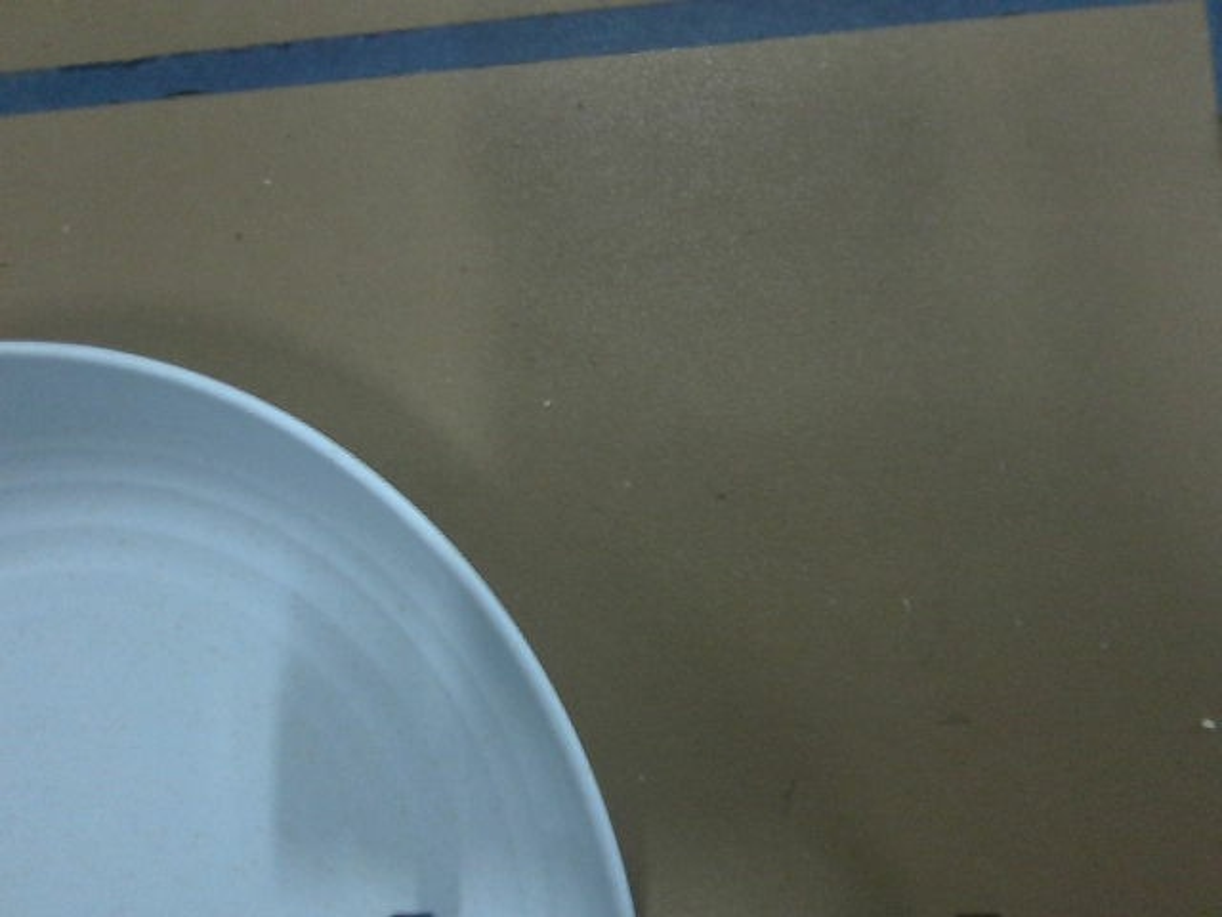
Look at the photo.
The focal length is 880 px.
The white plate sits 169 mm from the camera.
